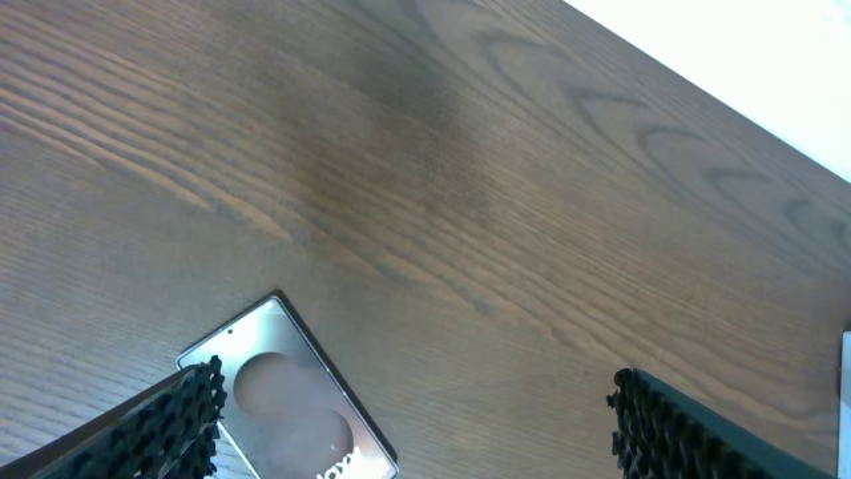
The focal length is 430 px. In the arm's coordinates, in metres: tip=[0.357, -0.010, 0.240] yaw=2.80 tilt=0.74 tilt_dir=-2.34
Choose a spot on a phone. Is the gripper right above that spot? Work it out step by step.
Phone: at (297, 425)
Going straight down, the gripper lands at: (310, 347)
Gap right in the picture: about -0.006 m
Gap up in the picture: about -0.054 m
Picture right, in the arm's axes = (cos(yaw), sin(yaw)) = (cos(2.80), sin(2.80)) = (-0.942, 0.335)
Picture up, in the arm's axes = (-sin(yaw), cos(yaw)) = (-0.335, -0.942)
Move = gap right * picture right + gap up * picture up = -0.006 * (-0.942, 0.335) + (-0.054) * (-0.335, -0.942) = (0.024, 0.049) m
Goal = tip + move = (0.357, -0.010) + (0.024, 0.049) = (0.381, 0.039) m
Length of the move = sqrt(0.024^2 + 0.049^2) = 0.055 m
Lined up (within 0.02 m)? 0.055 >= 0.02, so no
